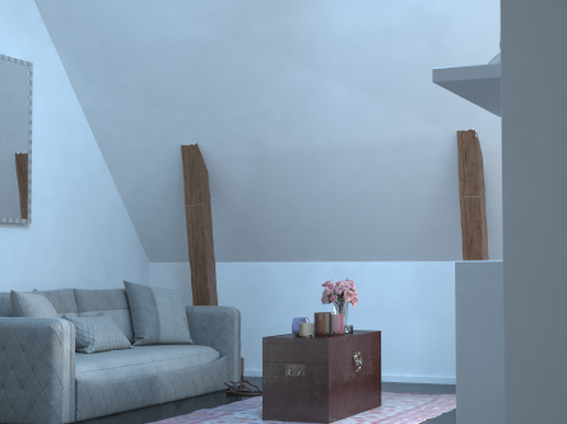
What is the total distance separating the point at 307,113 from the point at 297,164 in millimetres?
499

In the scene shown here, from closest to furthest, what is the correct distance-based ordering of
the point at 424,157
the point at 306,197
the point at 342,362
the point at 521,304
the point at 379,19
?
the point at 521,304 → the point at 342,362 → the point at 379,19 → the point at 424,157 → the point at 306,197

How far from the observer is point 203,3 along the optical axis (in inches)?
314

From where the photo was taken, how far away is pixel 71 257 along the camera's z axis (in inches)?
347

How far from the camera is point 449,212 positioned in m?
8.45

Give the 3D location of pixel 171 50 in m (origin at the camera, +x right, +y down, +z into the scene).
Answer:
(-0.82, -1.19, 8.32)

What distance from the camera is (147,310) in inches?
323

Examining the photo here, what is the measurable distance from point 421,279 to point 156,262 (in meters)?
2.40

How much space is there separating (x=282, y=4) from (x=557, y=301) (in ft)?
21.3

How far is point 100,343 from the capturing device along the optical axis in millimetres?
7478

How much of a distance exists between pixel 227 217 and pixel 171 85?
1263 mm

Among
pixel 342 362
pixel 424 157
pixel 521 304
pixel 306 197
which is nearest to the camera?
pixel 521 304

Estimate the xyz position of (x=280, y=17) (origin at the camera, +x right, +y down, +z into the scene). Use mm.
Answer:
(-17, -1352, 7841)

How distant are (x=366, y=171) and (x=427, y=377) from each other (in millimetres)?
1704

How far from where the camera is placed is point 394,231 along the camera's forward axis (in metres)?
8.75

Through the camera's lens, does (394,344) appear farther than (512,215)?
Yes

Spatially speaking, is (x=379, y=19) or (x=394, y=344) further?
(x=394, y=344)

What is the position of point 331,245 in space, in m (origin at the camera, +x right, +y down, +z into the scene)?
(0.39, 0.27, 9.04)

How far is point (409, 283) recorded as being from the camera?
29.1 feet

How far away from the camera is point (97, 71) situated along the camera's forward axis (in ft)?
28.5

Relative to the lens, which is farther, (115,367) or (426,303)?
(426,303)

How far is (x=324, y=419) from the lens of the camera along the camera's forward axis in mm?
6511

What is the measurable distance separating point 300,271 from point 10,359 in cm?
328
